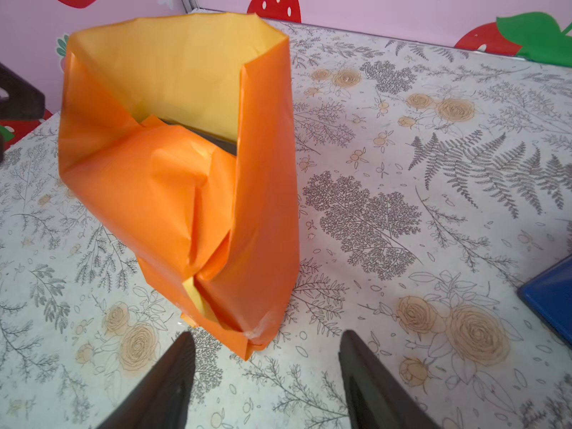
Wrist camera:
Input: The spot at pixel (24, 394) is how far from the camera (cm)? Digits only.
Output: 21.4
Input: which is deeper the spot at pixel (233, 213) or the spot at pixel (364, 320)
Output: spot at pixel (364, 320)
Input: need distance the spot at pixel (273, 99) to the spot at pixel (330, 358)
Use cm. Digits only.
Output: 19.0
